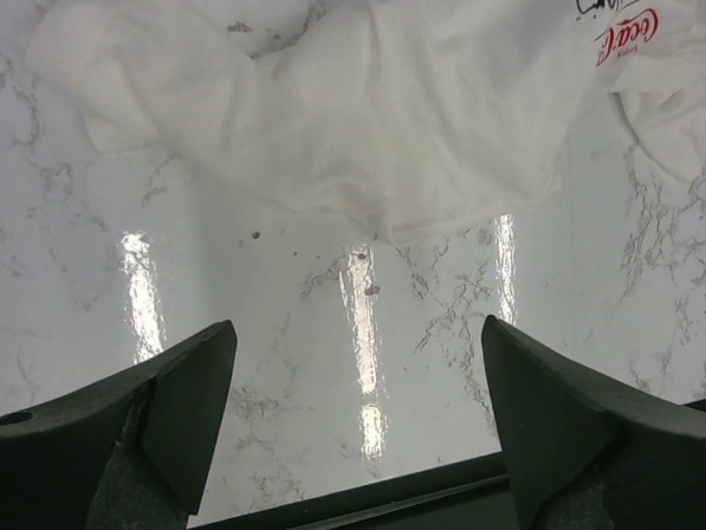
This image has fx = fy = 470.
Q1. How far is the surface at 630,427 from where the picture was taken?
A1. 6.6 centimetres.

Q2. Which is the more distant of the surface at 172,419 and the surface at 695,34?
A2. The surface at 695,34.

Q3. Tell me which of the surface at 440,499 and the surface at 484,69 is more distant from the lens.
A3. The surface at 440,499.

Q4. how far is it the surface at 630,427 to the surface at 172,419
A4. 8.7 centimetres.

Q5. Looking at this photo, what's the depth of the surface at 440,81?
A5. 28.6 centimetres.

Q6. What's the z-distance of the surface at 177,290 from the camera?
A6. 28.2 centimetres.

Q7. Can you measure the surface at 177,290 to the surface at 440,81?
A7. 20.6 centimetres.

